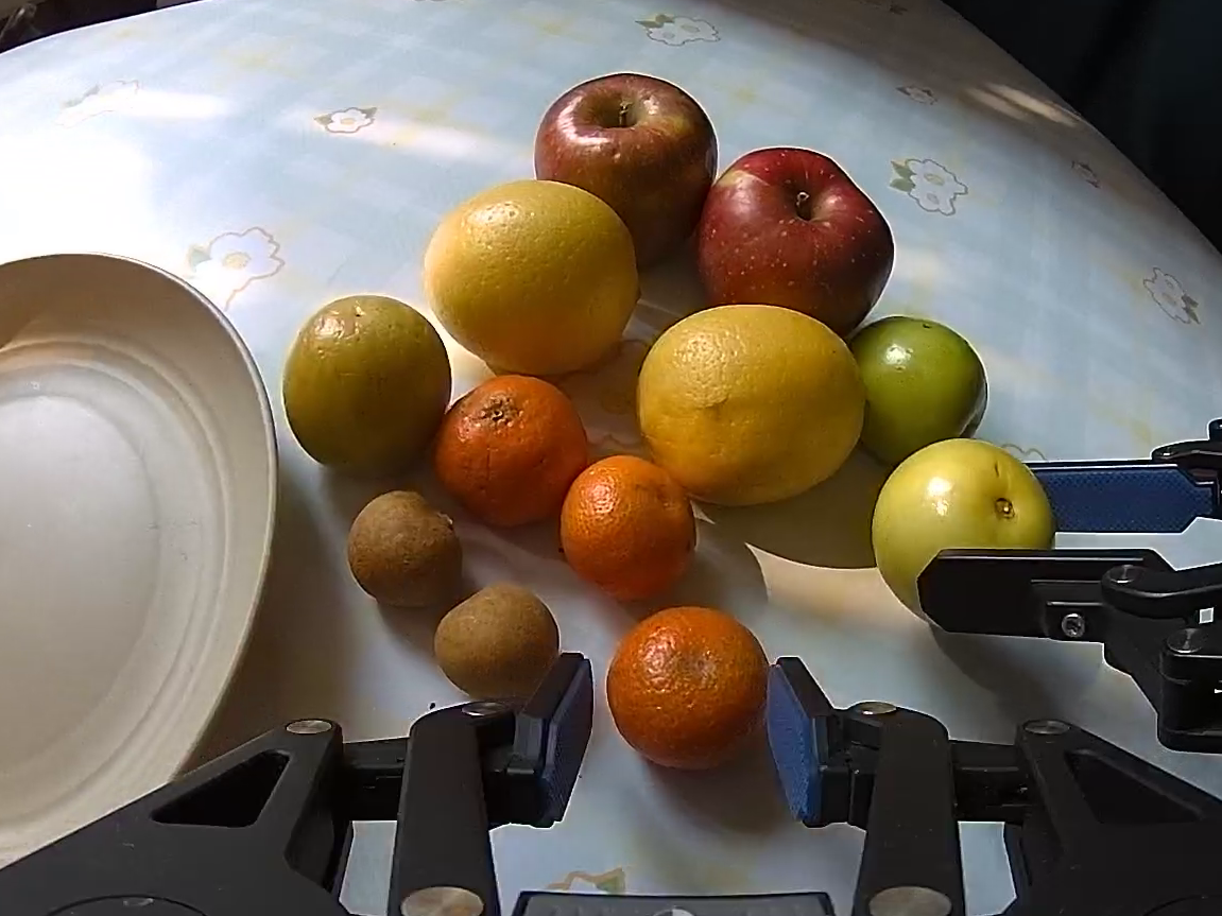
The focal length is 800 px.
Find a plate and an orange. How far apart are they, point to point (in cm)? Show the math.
Plate: pixel (62, 441), depth ≈ 18.1 cm
Orange: pixel (687, 679), depth ≈ 15.7 cm
Offset in the image plane ≈ 19.1 cm
Depth offset = 18.1 - 15.7 = 2.4 cm
Straight-line distance = √(offset in the image plane² + depth offset²) = √(19.1² + 2.4²) = 19.3 cm
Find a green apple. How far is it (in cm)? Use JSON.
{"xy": [964, 493], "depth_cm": 17.7}
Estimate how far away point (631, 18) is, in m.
0.382
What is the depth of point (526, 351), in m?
0.213
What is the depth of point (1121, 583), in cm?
13.1
